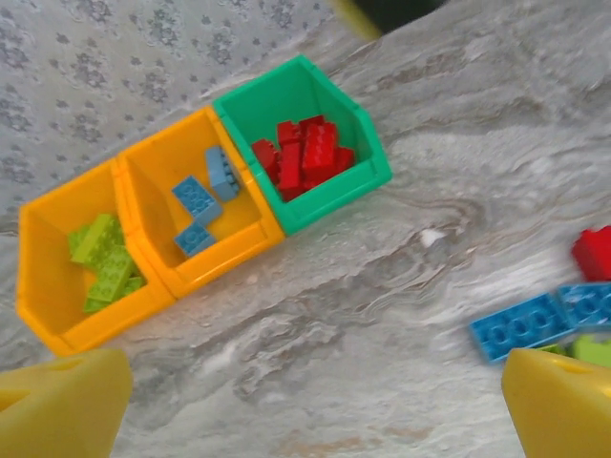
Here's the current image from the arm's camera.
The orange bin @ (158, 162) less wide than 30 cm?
yes
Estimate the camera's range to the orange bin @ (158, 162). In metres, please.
0.435
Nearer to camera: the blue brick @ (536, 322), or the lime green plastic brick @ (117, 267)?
blue brick
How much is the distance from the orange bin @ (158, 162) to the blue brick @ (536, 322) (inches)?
16.0
